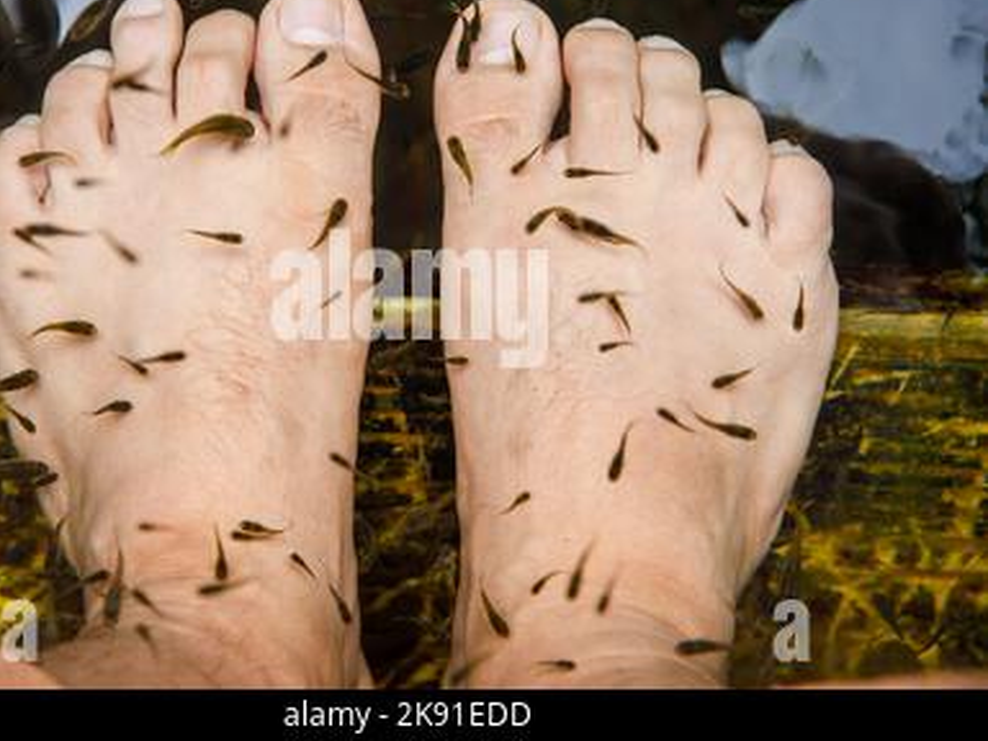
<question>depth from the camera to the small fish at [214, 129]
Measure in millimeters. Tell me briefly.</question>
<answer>The depth is 603 mm.</answer>
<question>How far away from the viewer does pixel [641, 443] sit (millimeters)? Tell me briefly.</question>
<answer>Looks like 591 mm.</answer>
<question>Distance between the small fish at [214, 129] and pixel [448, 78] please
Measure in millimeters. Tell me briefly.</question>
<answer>I get 61 mm.</answer>
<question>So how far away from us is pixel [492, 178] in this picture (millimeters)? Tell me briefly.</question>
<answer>607 mm, roughly.</answer>
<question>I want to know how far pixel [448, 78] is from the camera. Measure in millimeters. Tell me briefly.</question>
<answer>I'd say 603 mm.</answer>
